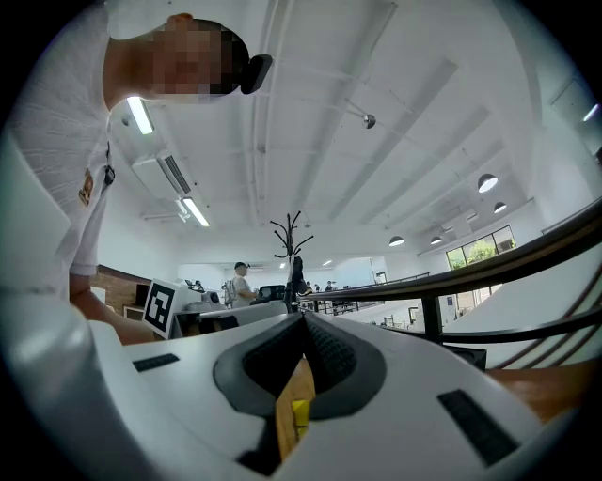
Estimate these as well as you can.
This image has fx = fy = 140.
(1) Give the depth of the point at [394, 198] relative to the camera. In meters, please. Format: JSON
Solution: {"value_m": 4.579}
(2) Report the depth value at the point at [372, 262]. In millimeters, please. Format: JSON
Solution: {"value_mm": 6566}
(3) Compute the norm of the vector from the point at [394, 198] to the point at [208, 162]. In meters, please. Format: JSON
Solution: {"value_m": 5.883}
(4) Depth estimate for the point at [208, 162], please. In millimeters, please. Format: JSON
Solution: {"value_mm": 2669}
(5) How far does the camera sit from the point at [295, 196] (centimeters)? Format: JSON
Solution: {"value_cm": 443.2}
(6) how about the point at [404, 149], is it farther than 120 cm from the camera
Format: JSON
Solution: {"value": true}
